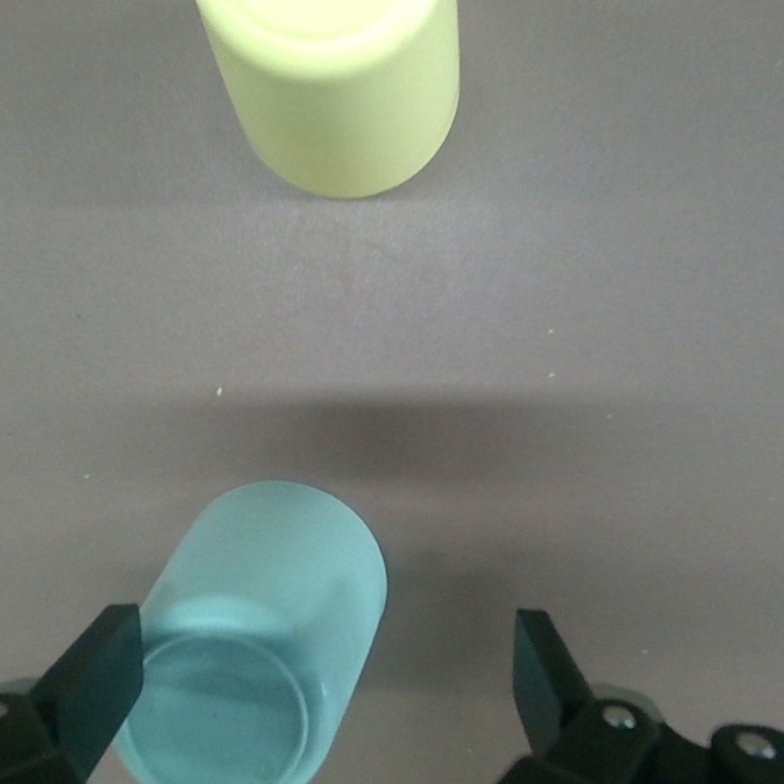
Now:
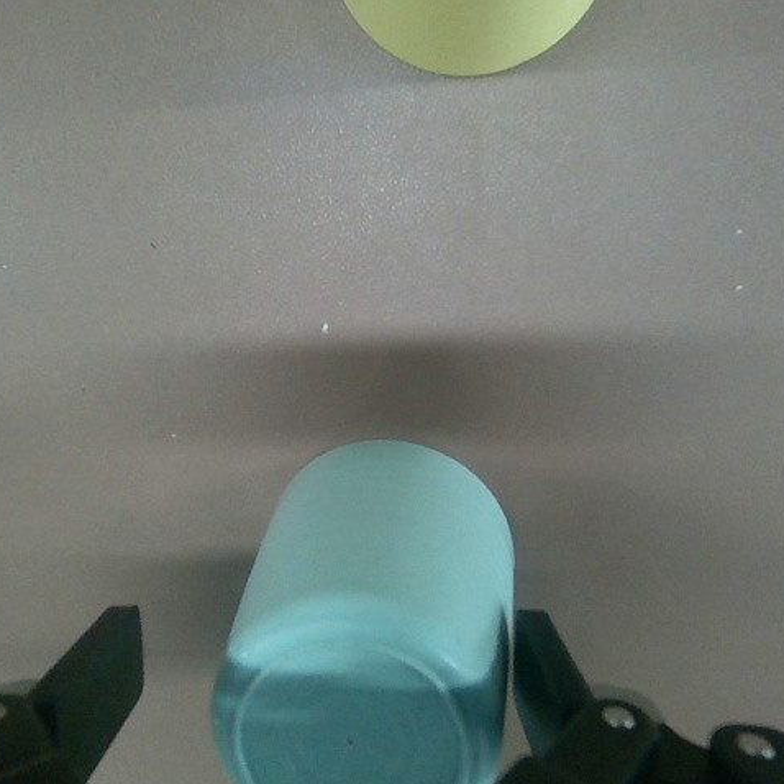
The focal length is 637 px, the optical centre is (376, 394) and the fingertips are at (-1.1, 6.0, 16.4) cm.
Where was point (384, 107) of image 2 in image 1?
[274, 217]
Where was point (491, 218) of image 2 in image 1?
[357, 309]
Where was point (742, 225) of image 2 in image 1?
[552, 326]
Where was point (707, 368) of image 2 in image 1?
[528, 436]
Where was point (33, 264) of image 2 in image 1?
out of view
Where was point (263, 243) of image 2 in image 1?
[171, 319]
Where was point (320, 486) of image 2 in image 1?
[218, 515]
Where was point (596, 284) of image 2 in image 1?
[440, 366]
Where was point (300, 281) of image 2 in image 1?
[200, 351]
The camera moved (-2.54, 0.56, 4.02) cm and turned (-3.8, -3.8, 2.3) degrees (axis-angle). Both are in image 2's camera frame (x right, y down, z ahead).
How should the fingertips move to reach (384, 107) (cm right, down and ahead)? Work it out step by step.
Same point in image 1: (274, 217)
Lens distortion: small
With the camera's turn undone = (274, 217) rotated by (3.8, 3.8, -2.3) degrees = (307, 176)
Disparity in x = 307 − 384 = -77 px
Pixels from centre = 307 − 376 = -69 px
Depth = (focal length × move right − pixels from centre × move ahead) / disparity = (637 × (-2.54) − (-69) × 4.02) / (-77) = (-1617.98 − (-277.38)) / (-77) = -1340.6 / (-77) = 17.4 cm
Right of the camera = (x − centre x) × depth / focal length = (384 − 376) × 17.4 / 637 = 0.2 cm
Down from the camera = (y − centre y) × depth / focal length = (107 − 394) × 17.4 / 637 = -7.8 cm
Offset = (right, down, depth) − fingertips = (0.2, -7.8, 17.4) − (-1.1, 6.0, 16.4) = (1.3, -13.8, 1.0) cm
Would closing now pinch that exact spot? no
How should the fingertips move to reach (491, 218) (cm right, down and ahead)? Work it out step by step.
Same point in image 1: (357, 309)
Lens distortion: small
With the camera's turn undone = (357, 309) rotated by (3.8, 3.8, -2.3) degrees = (395, 266)
Disparity in x = 395 − 491 = -96 px
Pixels from centre = 395 − 376 = 19 px
Depth = (focal length × move right − pixels from centre × move ahead) / disparity = (637 × (-2.54) − 19 × 4.02) / (-96) = (-1617.98 − 76.38) / (-96) = -1694.36 / (-96) = 17.6 cm
Right of the camera = (x − centre x) × depth / focal length = (491 − 376) × 17.6 / 637 = 3.2 cm
Down from the camera = (y − centre y) × depth / focal length = (218 − 394) × 17.6 / 637 = -4.9 cm
Offset = (right, down, depth) − fingertips = (3.2, -4.9, 17.6) − (-1.1, 6.0, 16.4) = (4.3, -10.9, 1.2) cm
Would closing now pinch that exact spot? no
